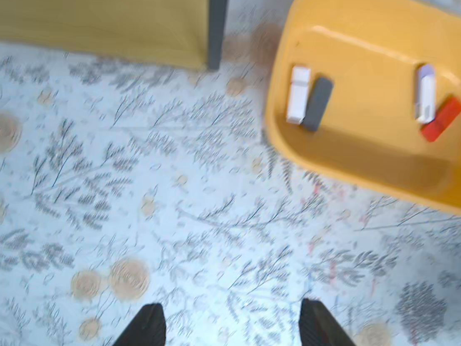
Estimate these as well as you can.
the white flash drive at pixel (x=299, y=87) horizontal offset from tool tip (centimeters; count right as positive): +8
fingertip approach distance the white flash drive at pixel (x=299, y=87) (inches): 9
